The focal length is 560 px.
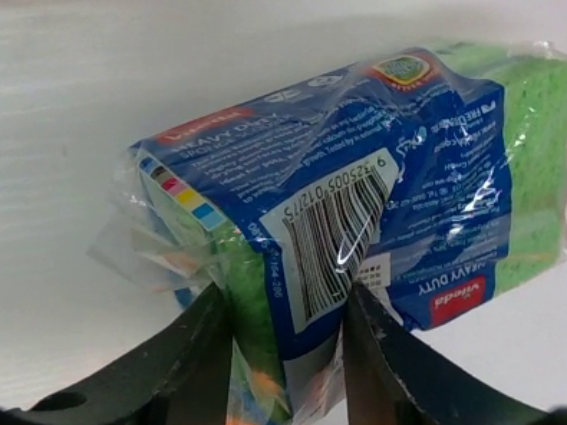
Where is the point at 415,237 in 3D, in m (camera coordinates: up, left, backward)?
(-0.007, -0.035, -0.147)

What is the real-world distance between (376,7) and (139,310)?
140 mm

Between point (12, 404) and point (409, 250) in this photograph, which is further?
point (12, 404)

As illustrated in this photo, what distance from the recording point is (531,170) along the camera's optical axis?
161mm

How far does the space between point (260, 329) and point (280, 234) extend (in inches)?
0.85

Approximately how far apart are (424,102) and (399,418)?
91 mm

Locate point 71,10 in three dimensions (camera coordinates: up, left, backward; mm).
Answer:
(62, 65, -174)

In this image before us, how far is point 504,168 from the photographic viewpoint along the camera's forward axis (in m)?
0.155

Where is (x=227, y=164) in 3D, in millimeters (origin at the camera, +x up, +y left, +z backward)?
(11, 13, -129)

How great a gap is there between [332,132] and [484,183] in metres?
0.049

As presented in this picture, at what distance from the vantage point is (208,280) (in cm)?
12.8

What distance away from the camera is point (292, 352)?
12.3 centimetres

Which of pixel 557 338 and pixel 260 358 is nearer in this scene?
pixel 260 358

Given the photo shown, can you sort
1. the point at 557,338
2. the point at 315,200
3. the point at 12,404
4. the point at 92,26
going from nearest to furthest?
the point at 315,200
the point at 92,26
the point at 12,404
the point at 557,338

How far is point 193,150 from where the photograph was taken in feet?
0.453

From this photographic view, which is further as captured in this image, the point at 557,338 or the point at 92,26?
the point at 557,338

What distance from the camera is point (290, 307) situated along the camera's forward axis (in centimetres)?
11.9

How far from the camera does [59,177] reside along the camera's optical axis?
7.25 inches

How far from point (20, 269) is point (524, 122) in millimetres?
163

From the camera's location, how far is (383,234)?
0.140 meters

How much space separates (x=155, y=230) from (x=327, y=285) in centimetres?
4.5

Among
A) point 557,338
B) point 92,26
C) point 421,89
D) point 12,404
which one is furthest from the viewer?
point 557,338

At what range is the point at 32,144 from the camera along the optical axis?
17.9 cm
